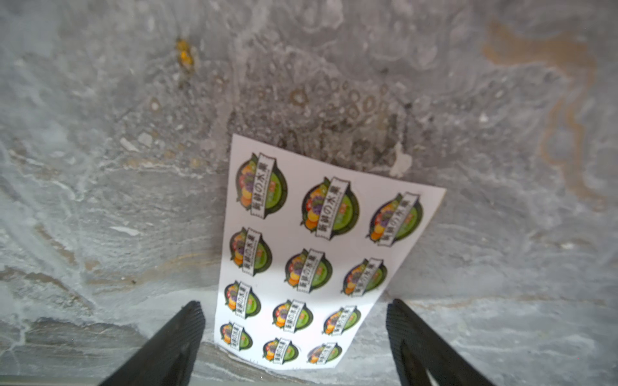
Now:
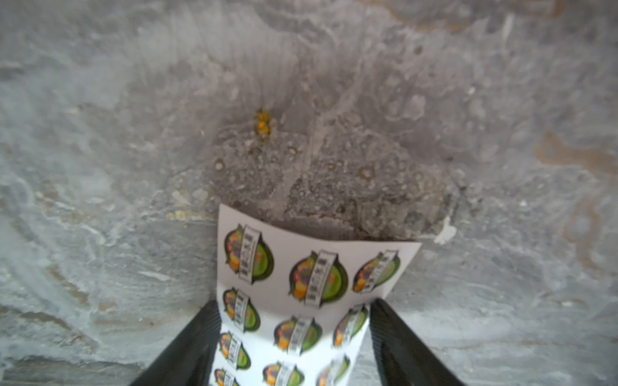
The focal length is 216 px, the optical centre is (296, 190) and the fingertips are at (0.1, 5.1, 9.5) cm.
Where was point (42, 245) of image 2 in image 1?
[26, 204]
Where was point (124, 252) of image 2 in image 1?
[93, 206]
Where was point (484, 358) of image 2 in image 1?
[480, 317]
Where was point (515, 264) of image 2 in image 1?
[491, 197]
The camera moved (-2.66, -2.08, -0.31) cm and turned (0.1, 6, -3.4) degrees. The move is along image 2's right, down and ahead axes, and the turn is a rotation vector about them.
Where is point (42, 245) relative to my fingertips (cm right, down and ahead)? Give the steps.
Match in image 1: (26, 204)
Lens distortion: small
Corrected for the turn = (26, 204) rotated by (-0.1, -6, 3.4) degrees = (-41, 187)
Disparity in x = -41 - 42 = -83 px
Pixels from centre = -41 - 296 = -337 px
Depth = (focal length × move right - pixels from centre × move ahead) / disparity = (216 × (-2.66) - (-337) × (-0.31)) / (-83) = (-574.56 - 104.47) / (-83) = -679.03 / (-83) = 8.2 cm
Right of the camera = (x - centre x) × depth / focal length = (42 - 296) × 8.2 / 216 = -9.6 cm
Down from the camera = (y - centre y) × depth / focal length = (245 - 190) × 8.2 / 216 = 2.1 cm
Offset = (right, down, depth) - fingertips = (-9.6, 2.1, 8.2) - (0.1, 5.1, 9.5) = (-9.7, -3.0, -1.3) cm
If I closed now, would that point be between the fingertips? no
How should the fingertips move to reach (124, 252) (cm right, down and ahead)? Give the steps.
Match in image 1: (93, 206)
Lens distortion: small
Corrected for the turn = (93, 206) rotated by (-0.1, -6, 3.4) degrees = (45, 194)
Disparity in x = 45 - 124 = -79 px
Pixels from centre = 45 - 296 = -251 px
Depth = (focal length × move right - pixels from centre × move ahead) / disparity = (216 × (-2.66) - (-251) × (-0.31)) / (-79) = (-574.56 - 77.81) / (-79) = -652.37 / (-79) = 8.3 cm
Right of the camera ≈ -6.6 cm
Down from the camera ≈ 2.2 cm
Offset = (right, down, depth) - fingertips = (-6.6, 2.2, 8.3) - (0.1, 5.1, 9.5) = (-6.7, -2.9, -1.2) cm
If I closed now, would that point be between the fingertips? no
